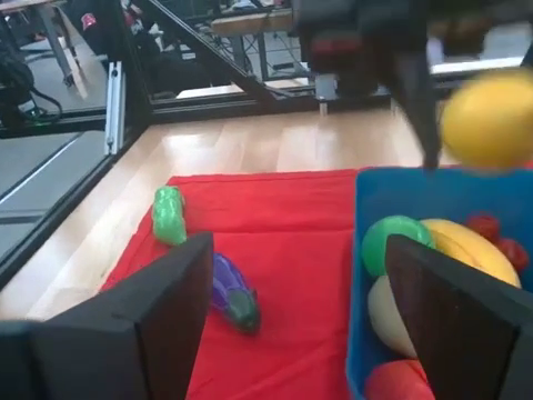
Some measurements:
In the photo, does the green ball lie right or left of the banana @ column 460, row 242?
left
Would the gripper have to move left to line up with the purple eggplant? Return a boolean.
true
Down or up in the image: which way moves the gripper away from the green ball?
up
